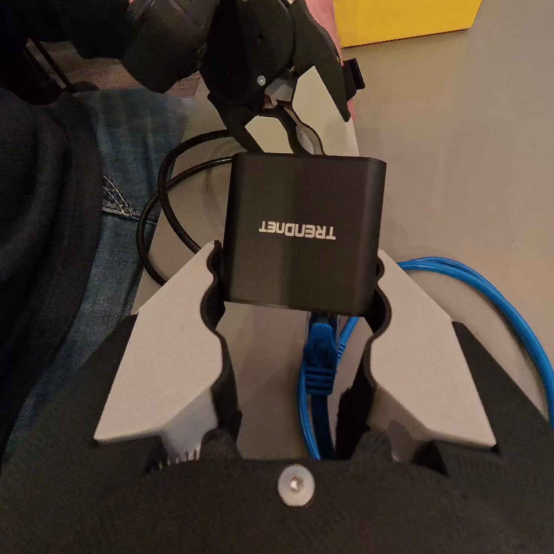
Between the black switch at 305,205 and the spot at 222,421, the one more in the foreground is the spot at 222,421.
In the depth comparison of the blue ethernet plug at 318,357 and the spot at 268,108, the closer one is the blue ethernet plug at 318,357.
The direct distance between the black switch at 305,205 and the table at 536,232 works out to 21.4 cm.
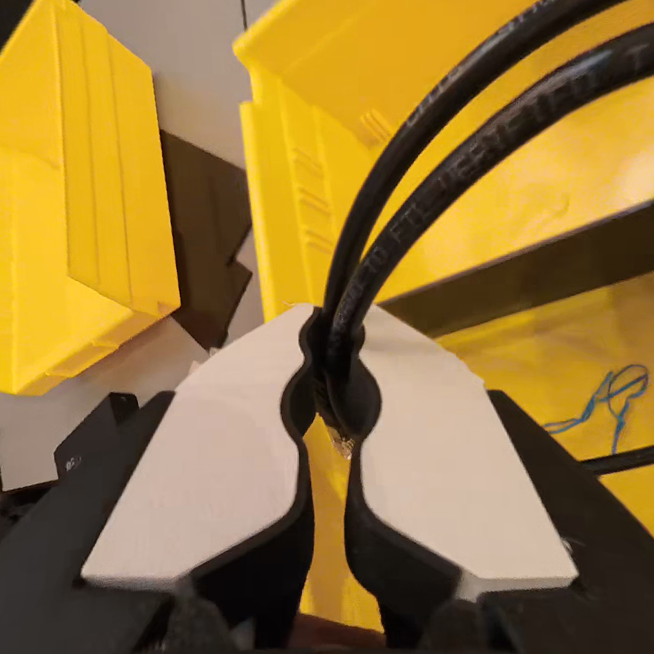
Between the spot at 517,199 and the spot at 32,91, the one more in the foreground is the spot at 517,199.
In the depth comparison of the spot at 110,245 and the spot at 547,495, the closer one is the spot at 547,495.
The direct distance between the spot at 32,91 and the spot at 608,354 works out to 55.8 cm.
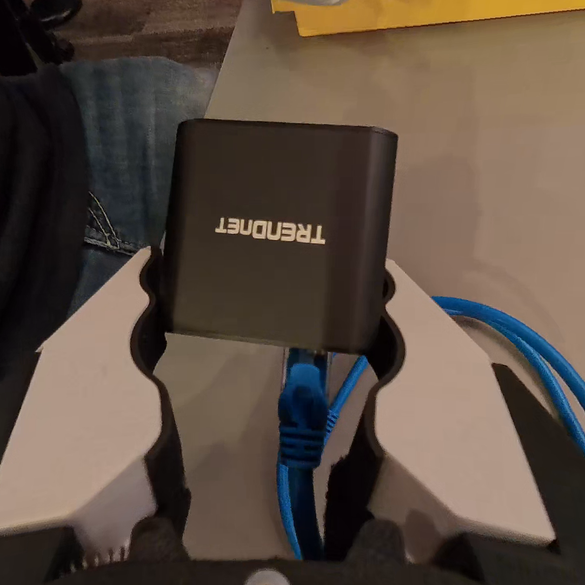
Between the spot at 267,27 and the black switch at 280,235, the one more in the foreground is the black switch at 280,235.
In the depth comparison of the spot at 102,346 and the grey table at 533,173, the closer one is the spot at 102,346.
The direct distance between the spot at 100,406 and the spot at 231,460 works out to 17.3 cm.
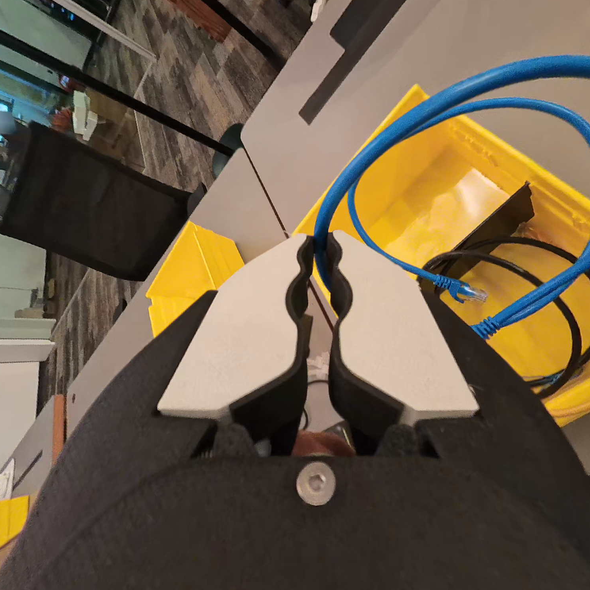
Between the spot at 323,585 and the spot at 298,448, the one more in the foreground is the spot at 323,585.
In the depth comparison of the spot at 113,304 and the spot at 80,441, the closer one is the spot at 80,441.
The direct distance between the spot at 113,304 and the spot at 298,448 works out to 346.7 cm.
